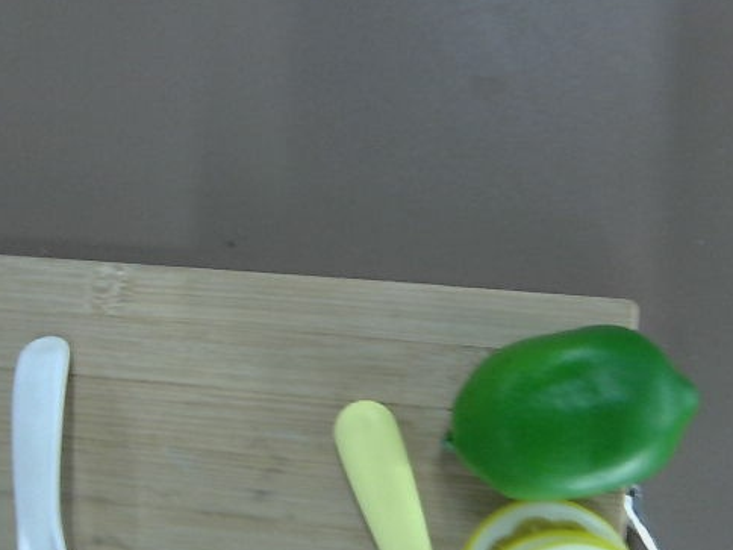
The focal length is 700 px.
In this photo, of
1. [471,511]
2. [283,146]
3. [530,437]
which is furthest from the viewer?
[283,146]

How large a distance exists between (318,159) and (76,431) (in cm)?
13.3

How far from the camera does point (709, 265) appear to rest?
0.805ft

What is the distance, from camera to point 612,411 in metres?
0.19

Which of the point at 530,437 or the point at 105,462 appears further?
the point at 105,462

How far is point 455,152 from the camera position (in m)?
0.26

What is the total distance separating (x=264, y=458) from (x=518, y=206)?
0.13 m

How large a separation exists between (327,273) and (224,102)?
7.7 cm

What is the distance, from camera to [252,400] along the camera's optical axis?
0.25 meters

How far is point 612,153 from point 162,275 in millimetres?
168

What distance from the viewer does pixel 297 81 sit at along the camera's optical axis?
267mm

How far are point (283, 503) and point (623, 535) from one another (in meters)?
0.12

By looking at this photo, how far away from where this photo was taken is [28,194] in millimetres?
279

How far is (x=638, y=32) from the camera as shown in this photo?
0.826 feet

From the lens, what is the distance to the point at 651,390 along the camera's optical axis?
192mm

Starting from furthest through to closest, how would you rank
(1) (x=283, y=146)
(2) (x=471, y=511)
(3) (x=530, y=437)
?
(1) (x=283, y=146), (2) (x=471, y=511), (3) (x=530, y=437)

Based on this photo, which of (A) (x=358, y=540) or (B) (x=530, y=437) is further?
(A) (x=358, y=540)

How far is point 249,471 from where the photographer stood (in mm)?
247

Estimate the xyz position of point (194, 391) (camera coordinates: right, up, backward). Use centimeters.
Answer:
(-6.1, -4.2, -25.1)

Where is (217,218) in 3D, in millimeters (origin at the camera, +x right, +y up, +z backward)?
(-57, 21, -269)

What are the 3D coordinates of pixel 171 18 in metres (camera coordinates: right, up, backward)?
(-0.075, 0.099, -0.274)

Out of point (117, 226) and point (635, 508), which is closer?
point (635, 508)

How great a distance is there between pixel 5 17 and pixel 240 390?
0.580ft
